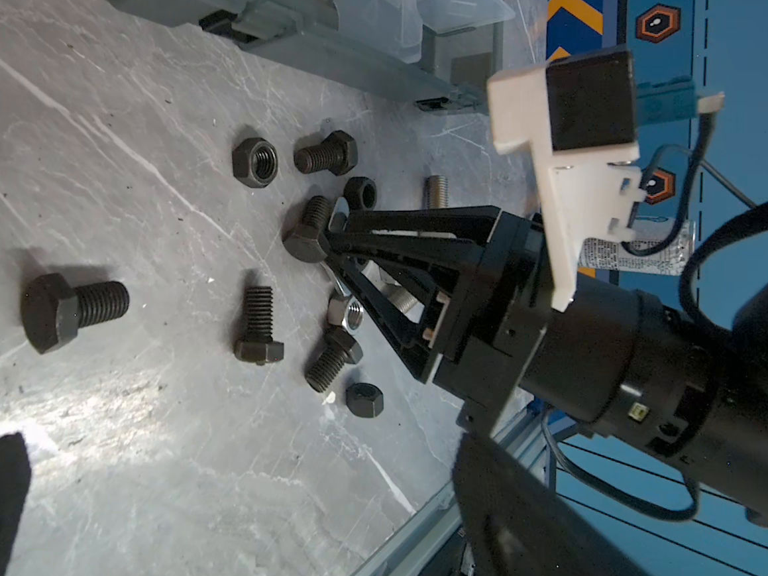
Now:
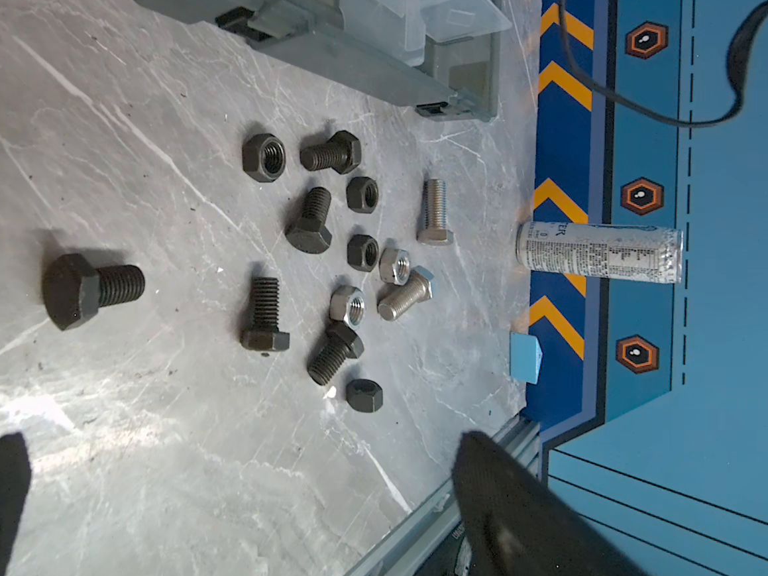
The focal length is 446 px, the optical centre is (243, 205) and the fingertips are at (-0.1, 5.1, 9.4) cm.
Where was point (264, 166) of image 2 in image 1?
[255, 172]
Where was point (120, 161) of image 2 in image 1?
[101, 173]
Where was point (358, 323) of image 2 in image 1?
[357, 327]
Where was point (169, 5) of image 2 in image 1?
[149, 8]
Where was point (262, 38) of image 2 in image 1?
[248, 40]
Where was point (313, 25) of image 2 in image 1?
[301, 26]
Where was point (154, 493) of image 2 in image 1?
[145, 511]
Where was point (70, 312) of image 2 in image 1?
[47, 336]
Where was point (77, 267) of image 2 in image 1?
[53, 289]
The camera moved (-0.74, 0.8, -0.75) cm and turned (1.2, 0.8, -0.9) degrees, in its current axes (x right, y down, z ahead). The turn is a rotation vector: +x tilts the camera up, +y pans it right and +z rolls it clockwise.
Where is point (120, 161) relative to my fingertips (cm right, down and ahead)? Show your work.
Match in image 1: (101, 173)
Lens distortion: small
Corrected for the turn = (101, 173) rotated by (-1.2, -0.8, 0.9) degrees = (95, 180)
Disparity in x = 95 - 120 = -25 px
Pixels from centre = 95 - 243 = -148 px
Depth = (focal length * move right - pixels from centre * move ahead) / disparity = (446 * (-0.74) - (-148) * (-0.75)) / (-25) = (-330.04 - 111) / (-25) = -441.04 / (-25) = 17.6 cm
Right of the camera = (x - centre x) * depth / focal length = (120 - 243) * 17.6 / 446 = -4.9 cm
Down from the camera = (y - centre y) * depth / focal length = (161 - 205) * 17.6 / 446 = -1.7 cm
From the fingertips = (right, down, depth) - fingertips = (-4.9, -1.7, 17.6) - (-0.1, 5.1, 9.4) = (-4.8, -6.8, 8.2) cm
If I closed now, would that point be between the fingertips? no
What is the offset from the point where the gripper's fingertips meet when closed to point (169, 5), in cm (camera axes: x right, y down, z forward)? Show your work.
Match in image 1: (149, 8)
Lens distortion: small
Corrected for the turn = (149, 8) rotated by (-1.2, -0.8, 0.9) degrees = (146, 17)
Disparity in x = 146 - 169 = -23 px
Pixels from centre = 146 - 243 = -97 px
Depth = (focal length * move right - pixels from centre * move ahead) / disparity = (446 * (-0.74) - (-97) * (-0.75)) / (-23) = (-330.04 - 72.75) / (-23) = -402.79 / (-23) = 17.5 cm
Right of the camera: about -2.9 cm
Down from the camera: about -7.3 cm
From the fingertips = (right, down, depth) - fingertips = (-2.9, -7.3, 17.5) - (-0.1, 5.1, 9.4) = (-2.8, -12.4, 8.1) cm
If I closed now, would that point be between the fingertips? no
